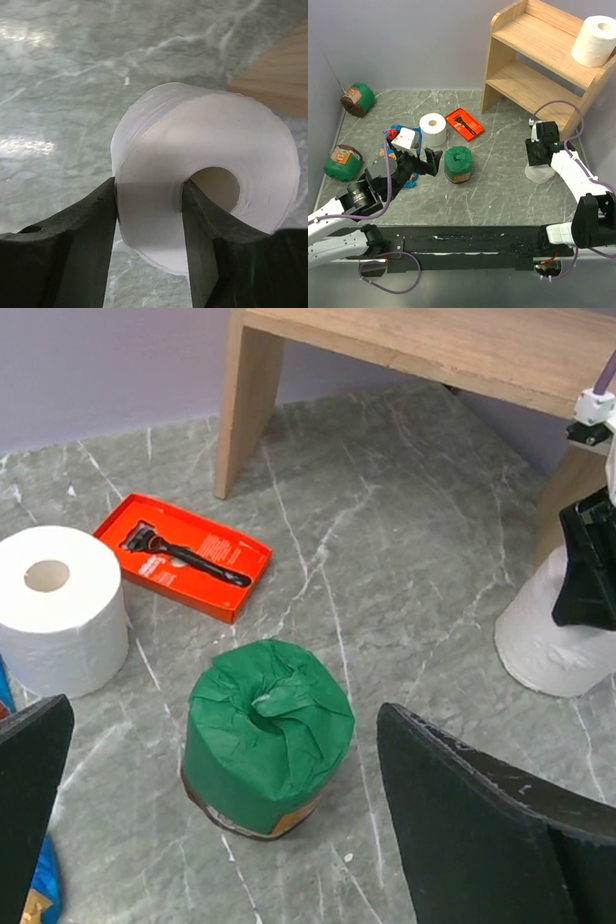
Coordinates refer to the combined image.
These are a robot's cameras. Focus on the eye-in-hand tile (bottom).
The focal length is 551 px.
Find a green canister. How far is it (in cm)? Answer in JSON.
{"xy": [267, 736], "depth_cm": 35.6}
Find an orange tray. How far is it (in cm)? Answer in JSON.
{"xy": [183, 556], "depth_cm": 56.9}
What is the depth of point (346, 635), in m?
0.553
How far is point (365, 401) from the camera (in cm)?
80.0
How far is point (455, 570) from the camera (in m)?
0.622
